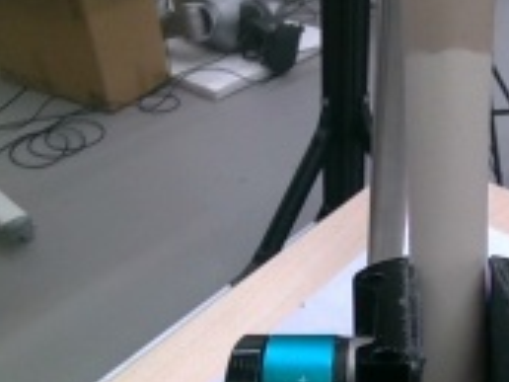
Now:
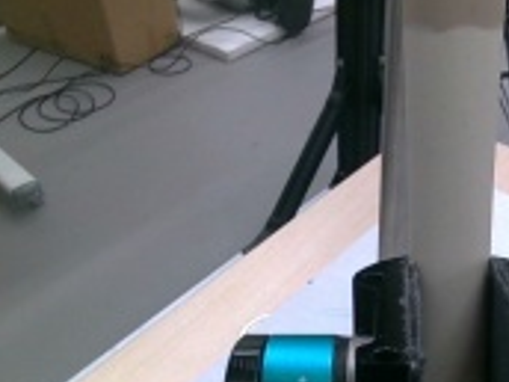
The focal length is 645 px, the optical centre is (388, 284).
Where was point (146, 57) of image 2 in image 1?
[135, 96]
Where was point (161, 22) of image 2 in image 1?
[150, 62]
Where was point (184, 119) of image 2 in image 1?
[173, 156]
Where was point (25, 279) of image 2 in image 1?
[15, 312]
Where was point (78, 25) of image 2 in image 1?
[69, 65]
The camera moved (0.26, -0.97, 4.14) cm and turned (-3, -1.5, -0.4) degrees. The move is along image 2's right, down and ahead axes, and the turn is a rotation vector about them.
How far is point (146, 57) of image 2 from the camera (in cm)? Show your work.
Match in image 1: (135, 96)
Lens distortion: small
Without the rotation = (135, 96) rotated by (3, 1.5, 0.4) degrees = (152, 59)
Disparity in x = 152 − 146 = 6 px, too small to triangulate
Depth by eye ≈ 211.0 cm
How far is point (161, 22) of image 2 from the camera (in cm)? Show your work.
Match in image 1: (150, 62)
Lens distortion: small
Without the rotation = (150, 62) rotated by (3, 1.5, 0.4) degrees = (166, 24)
Disparity in x = 166 − 161 = 5 px, too small to triangulate
Depth by eye ≈ 210.1 cm
